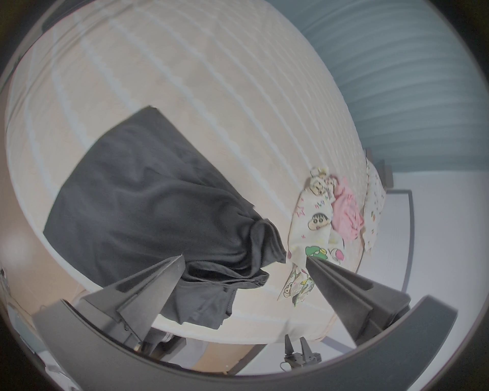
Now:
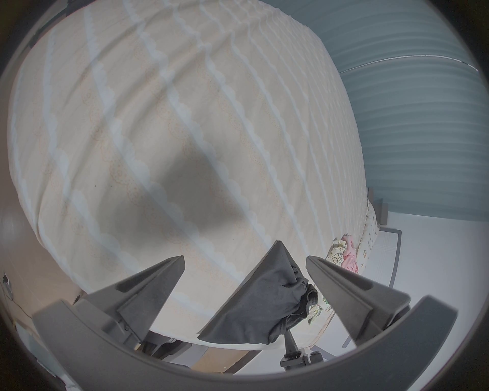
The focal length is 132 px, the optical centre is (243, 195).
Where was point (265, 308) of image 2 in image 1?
[129, 217]
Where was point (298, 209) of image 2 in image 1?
[194, 82]
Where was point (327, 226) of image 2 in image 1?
[284, 135]
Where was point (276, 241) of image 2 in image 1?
[150, 108]
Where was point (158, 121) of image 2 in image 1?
out of view
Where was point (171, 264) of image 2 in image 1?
on the gripper
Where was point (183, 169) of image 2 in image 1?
out of view
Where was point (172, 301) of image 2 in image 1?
out of view
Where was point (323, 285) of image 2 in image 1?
on the gripper
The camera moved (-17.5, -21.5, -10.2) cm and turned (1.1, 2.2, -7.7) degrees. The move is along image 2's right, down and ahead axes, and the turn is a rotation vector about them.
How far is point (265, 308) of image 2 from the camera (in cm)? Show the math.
In image 1: (129, 217)
Lens distortion: too large to triangulate
Depth by eye ≈ 21.1 cm
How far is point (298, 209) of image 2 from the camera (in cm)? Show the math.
In image 1: (194, 82)
Lens distortion: too large to triangulate
Depth by eye ≈ 26.5 cm
